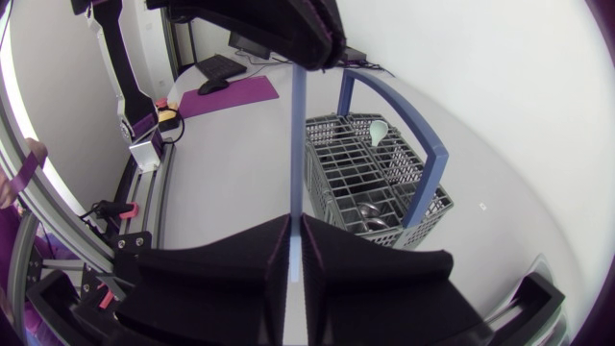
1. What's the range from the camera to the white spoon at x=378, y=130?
26.9 cm
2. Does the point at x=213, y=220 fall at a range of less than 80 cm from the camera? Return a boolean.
True
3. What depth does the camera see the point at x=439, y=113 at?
63.5 cm
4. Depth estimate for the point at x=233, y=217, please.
35.0 cm
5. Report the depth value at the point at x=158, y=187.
34.6 cm
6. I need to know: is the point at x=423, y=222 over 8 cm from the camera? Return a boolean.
True
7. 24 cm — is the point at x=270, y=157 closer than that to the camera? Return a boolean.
False
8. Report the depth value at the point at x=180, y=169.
44.0 cm
